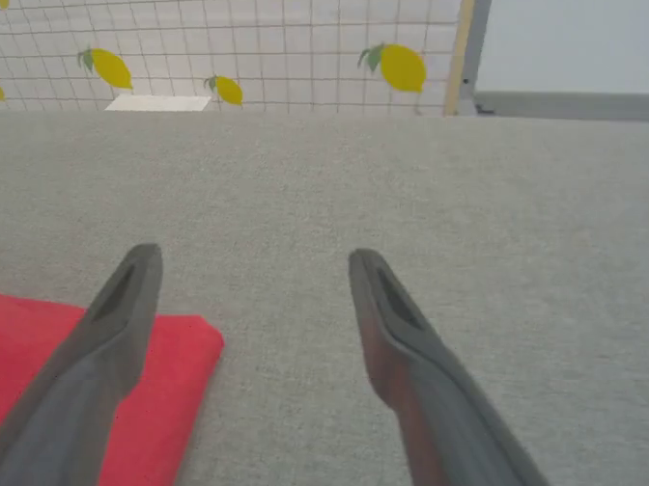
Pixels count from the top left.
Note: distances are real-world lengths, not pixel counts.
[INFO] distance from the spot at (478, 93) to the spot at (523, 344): 96.3 cm.
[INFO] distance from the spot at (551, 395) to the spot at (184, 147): 29.9 cm.
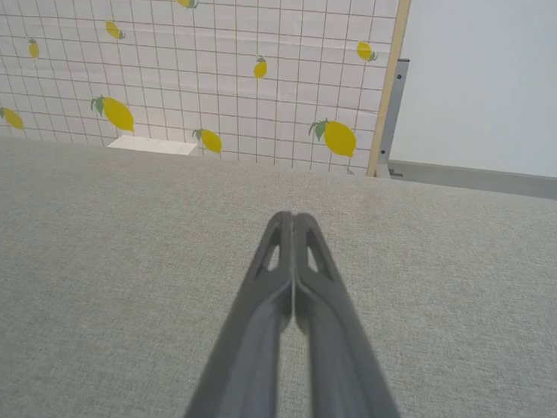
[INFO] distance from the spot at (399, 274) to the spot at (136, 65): 86.2 cm.
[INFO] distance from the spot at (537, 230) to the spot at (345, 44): 59.4 cm.
